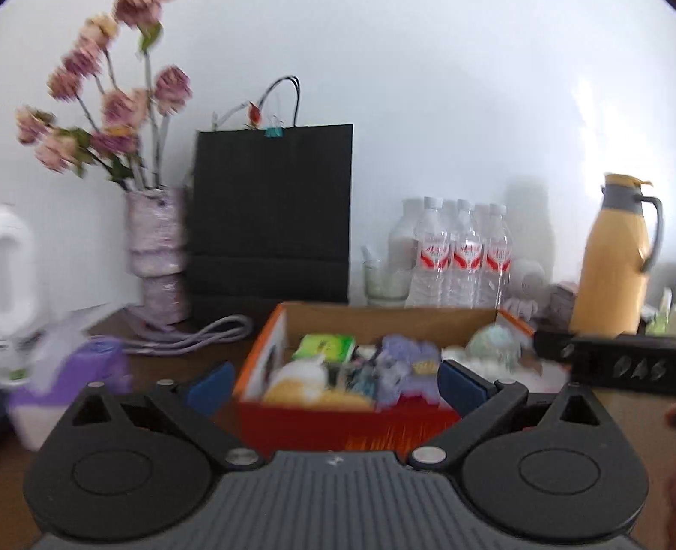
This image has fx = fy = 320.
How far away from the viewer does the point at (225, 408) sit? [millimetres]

Approximately 308 millimetres

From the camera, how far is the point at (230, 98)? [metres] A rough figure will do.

Approximately 0.51 metres

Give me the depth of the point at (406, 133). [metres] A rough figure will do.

Approximately 0.52 metres

